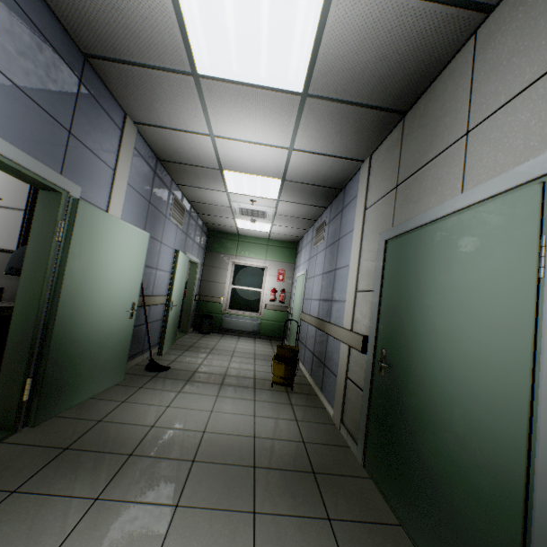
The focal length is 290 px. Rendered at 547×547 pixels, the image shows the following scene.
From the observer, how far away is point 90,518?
1687mm

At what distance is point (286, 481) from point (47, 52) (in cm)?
376

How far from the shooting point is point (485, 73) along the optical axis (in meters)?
1.72

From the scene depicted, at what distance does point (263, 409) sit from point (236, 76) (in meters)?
3.62

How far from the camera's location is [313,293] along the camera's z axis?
5.89 metres

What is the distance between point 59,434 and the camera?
2.50 m

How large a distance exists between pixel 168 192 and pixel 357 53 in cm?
401

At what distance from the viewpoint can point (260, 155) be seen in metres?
3.93

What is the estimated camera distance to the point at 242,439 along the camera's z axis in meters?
2.81

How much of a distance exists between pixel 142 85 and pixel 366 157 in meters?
2.61

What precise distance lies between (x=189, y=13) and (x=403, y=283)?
99.9 inches

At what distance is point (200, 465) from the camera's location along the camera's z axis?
2313 millimetres

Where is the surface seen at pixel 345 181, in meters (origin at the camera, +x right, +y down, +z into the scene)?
(1.11, -1.41, 4.38)

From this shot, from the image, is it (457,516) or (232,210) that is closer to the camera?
(457,516)

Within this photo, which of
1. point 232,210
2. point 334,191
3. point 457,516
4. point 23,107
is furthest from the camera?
point 232,210

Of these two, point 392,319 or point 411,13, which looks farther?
point 392,319

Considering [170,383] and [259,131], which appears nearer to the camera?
[259,131]

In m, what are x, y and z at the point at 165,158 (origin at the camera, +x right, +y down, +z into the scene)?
(-1.66, -1.78, 4.44)

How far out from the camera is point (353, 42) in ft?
6.72

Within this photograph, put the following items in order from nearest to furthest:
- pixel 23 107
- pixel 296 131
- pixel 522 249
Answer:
pixel 522 249 < pixel 23 107 < pixel 296 131

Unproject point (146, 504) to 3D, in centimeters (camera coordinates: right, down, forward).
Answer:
(-80, 146, 185)

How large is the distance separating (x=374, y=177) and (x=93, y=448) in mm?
3808

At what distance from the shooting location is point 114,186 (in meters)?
3.34
